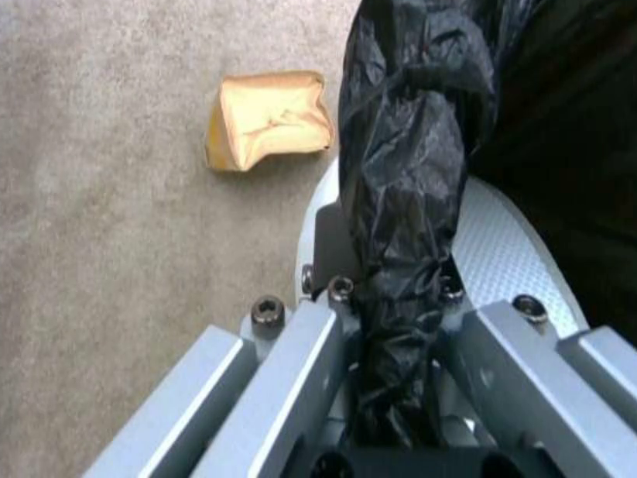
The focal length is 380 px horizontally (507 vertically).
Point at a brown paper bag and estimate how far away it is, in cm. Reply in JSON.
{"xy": [271, 119], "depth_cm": 46.6}
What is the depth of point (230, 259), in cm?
46.8
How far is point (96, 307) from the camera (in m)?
0.41
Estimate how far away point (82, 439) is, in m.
0.38
